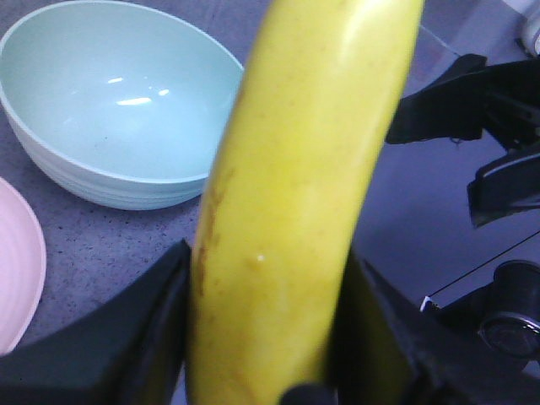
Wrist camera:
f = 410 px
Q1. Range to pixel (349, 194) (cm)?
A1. 9.7 centimeters

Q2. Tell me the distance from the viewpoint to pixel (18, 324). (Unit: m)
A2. 0.263 meters

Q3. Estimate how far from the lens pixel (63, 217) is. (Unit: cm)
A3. 33.6 centimeters

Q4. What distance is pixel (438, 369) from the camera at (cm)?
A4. 6.6 centimeters

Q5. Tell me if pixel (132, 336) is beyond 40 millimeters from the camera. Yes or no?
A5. yes

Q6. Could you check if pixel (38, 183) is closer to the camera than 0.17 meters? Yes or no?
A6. no

